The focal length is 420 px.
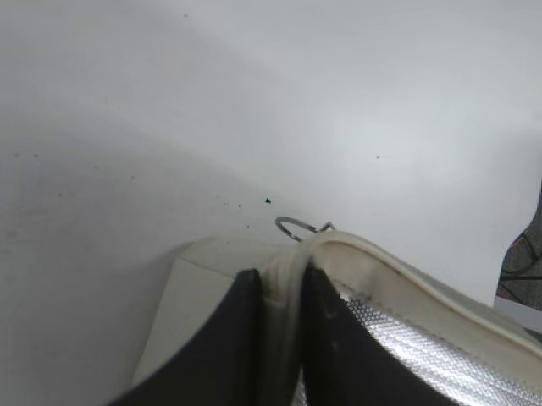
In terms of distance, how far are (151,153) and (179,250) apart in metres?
0.061

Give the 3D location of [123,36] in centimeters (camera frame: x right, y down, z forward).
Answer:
(-9.0, -9.2, 25.3)

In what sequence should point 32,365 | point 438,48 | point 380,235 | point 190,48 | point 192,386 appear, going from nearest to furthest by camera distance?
1. point 192,386
2. point 32,365
3. point 190,48
4. point 380,235
5. point 438,48

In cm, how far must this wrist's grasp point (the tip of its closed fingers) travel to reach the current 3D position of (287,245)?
15.6

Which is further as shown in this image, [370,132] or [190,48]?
[370,132]

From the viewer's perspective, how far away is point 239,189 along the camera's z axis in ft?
0.880

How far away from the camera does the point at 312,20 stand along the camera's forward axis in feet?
0.995

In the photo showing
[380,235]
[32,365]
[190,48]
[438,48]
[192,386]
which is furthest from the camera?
[438,48]

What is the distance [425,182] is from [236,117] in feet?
0.514

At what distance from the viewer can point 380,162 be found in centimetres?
31.1

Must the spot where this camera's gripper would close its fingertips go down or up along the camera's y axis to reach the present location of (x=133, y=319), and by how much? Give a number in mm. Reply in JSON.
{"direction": "down", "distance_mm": 39}

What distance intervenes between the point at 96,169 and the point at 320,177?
144 mm

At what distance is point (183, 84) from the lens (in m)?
0.263

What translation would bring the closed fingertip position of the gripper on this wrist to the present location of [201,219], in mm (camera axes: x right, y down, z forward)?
(-47, -16, 137)

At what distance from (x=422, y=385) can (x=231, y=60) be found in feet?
0.804

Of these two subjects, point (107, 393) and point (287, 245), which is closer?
point (107, 393)

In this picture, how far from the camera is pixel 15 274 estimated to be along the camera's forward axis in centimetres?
21.9

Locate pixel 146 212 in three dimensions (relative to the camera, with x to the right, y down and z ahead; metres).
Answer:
(-0.074, 0.014, 0.246)

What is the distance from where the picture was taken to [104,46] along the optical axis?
24.9 cm

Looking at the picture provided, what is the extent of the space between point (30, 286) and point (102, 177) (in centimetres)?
6.8

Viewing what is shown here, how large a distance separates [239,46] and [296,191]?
10.5 centimetres

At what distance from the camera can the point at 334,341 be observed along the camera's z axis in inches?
3.19

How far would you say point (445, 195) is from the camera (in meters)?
0.329

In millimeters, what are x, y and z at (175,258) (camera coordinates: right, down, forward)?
(-57, 42, 249)

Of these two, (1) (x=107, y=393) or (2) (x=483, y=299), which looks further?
(2) (x=483, y=299)

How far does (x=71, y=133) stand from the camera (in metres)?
0.237

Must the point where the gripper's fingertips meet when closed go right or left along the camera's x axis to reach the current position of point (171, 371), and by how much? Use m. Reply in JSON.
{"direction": "left", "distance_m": 0.020}
